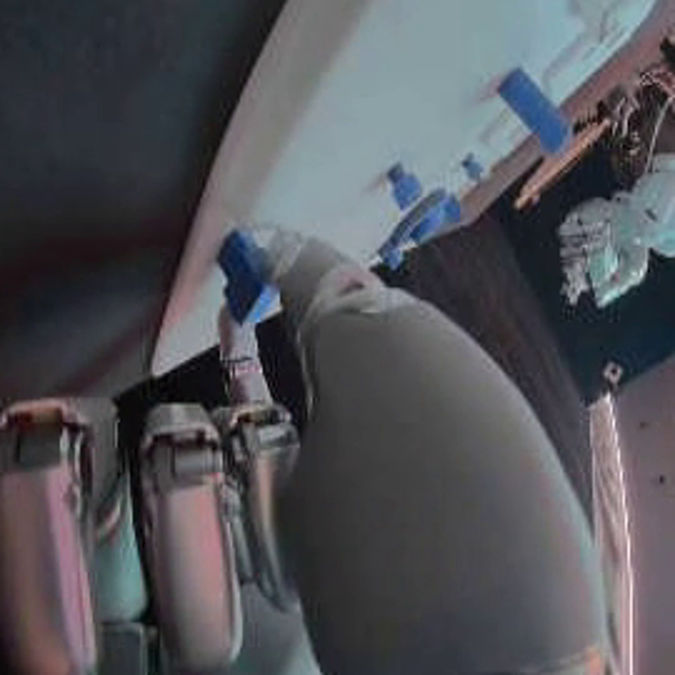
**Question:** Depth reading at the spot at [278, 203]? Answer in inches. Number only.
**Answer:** 4.2

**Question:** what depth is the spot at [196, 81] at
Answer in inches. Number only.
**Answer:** 2.6

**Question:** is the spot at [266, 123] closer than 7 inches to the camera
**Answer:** yes

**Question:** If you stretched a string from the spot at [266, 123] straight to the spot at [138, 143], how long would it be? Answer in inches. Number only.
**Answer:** 1.3

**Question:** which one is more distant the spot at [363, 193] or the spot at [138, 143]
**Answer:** spot at [363, 193]

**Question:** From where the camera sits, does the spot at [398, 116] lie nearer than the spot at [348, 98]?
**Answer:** no

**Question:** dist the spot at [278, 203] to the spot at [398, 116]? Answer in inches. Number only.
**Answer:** 1.9

